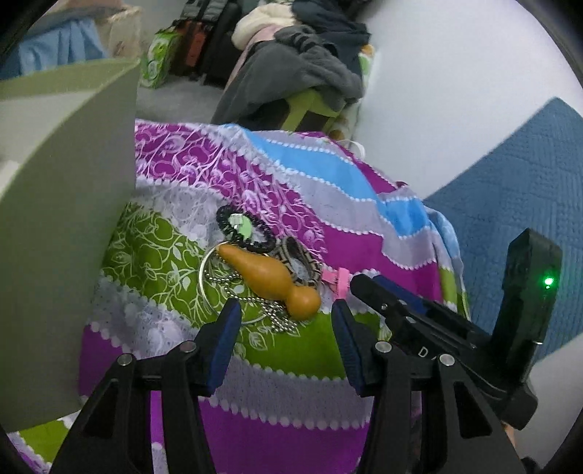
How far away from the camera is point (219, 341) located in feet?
0.27

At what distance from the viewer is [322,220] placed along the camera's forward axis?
263mm

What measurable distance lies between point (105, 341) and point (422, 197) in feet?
1.89

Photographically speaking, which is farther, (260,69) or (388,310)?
(260,69)

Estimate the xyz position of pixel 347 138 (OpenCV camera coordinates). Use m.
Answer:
(0.220, -0.381, 0.725)

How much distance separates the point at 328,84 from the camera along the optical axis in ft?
1.55

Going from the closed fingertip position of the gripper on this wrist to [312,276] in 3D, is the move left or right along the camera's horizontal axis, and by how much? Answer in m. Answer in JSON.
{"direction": "right", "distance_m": 0.024}

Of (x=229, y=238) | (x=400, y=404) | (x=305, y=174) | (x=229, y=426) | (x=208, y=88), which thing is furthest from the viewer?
(x=208, y=88)

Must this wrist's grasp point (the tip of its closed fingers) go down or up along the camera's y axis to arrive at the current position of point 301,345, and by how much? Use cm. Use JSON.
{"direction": "down", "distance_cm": 4.6}

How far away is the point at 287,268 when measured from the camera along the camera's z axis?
0.548ft

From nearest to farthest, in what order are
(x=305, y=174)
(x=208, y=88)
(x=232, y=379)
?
(x=232, y=379)
(x=305, y=174)
(x=208, y=88)

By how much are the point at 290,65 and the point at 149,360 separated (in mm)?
651

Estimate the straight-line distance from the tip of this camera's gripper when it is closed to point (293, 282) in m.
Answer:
0.05

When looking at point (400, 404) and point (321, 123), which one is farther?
point (321, 123)

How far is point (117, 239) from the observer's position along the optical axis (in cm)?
13.1

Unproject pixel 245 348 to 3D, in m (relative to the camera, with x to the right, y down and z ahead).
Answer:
(-0.029, 0.073, 0.144)

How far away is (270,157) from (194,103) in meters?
1.12

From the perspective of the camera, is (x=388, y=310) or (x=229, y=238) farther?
(x=229, y=238)

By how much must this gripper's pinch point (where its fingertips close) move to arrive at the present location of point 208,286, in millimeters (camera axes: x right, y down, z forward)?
(-56, -5, 22)

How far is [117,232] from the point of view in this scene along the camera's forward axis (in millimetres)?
134

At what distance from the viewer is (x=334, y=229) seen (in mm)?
264

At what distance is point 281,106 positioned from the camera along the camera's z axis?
1.890ft

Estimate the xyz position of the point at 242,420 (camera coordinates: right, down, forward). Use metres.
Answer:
(-0.027, 0.108, 0.105)

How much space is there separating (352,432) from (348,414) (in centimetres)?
1.7

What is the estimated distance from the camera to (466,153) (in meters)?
0.33

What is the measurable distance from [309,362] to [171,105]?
127.9 cm

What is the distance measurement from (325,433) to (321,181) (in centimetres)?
27.1
